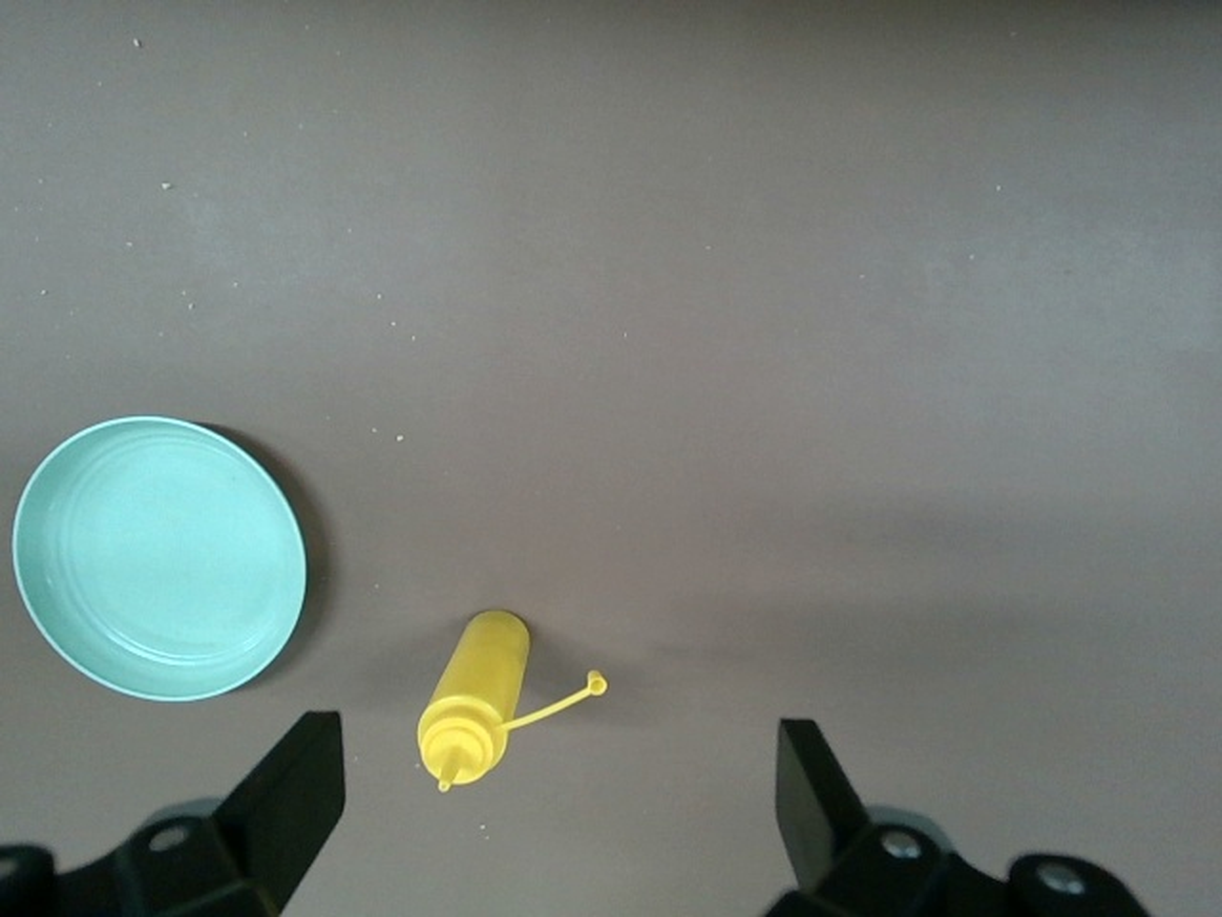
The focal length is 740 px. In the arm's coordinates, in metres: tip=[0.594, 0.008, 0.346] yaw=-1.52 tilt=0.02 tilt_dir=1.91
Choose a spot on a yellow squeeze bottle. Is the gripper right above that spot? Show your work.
Yellow squeeze bottle: pixel (464, 726)
Where the gripper would land: (605, 487)
Error right in the image ≈ -0.069 m
Error up in the image ≈ -0.100 m
Image right, in the arm's axes = (cos(yaw), sin(yaw)) = (cos(-1.52), sin(-1.52)) = (0.051, -0.999)
Image up, in the arm's axes = (-sin(yaw), cos(yaw)) = (0.999, 0.051)
Move = error right * image right + error up * image up = -0.069 * (0.051, -0.999) + (-0.100) * (0.999, 0.051) = (-0.103, 0.064) m
Goal = tip + move = (0.594, 0.008) + (-0.103, 0.064) = (0.491, 0.072) m
Distance to move = sqrt((-0.103)^2 + 0.064^2) = 0.121 m
Lined up (within 0.02 m)? 0.121 >= 0.02, so no
